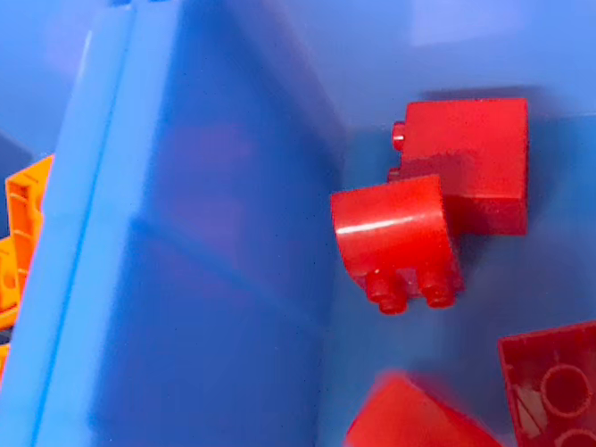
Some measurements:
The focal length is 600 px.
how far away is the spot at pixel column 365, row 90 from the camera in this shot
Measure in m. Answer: approx. 0.205 meters
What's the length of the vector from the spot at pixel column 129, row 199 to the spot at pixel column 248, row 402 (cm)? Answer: approx. 6.2 centimeters
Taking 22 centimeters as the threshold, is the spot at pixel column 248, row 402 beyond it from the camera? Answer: nope
